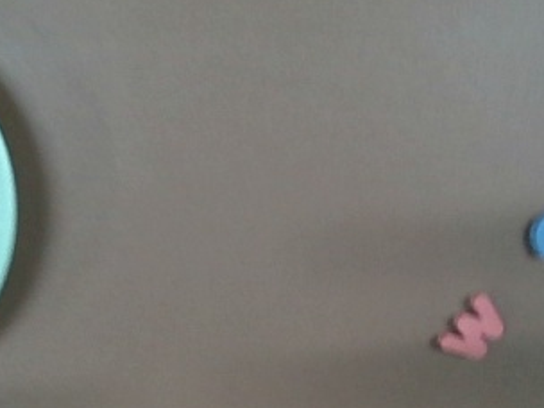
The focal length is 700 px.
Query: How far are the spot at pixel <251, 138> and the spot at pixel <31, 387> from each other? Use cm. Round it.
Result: 18 cm.
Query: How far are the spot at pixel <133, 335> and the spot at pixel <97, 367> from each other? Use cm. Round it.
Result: 3 cm.
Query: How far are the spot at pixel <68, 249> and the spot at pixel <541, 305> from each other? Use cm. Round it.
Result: 26 cm.
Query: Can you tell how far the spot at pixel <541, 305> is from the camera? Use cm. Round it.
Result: 38 cm.
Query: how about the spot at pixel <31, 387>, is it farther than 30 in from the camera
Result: No.
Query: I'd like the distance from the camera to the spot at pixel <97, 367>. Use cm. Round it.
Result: 37 cm.
